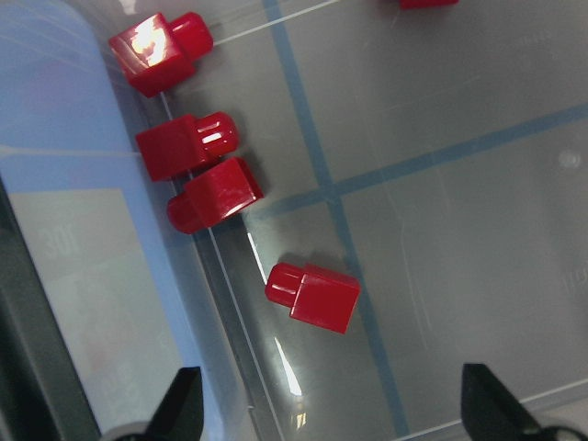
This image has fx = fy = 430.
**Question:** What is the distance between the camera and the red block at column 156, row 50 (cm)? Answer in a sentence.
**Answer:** Seen from the camera, the red block at column 156, row 50 lies at a depth of 25.6 centimetres.

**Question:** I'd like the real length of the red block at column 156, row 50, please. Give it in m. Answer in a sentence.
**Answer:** The estimate for the length of the red block at column 156, row 50 is 0.057 metres.

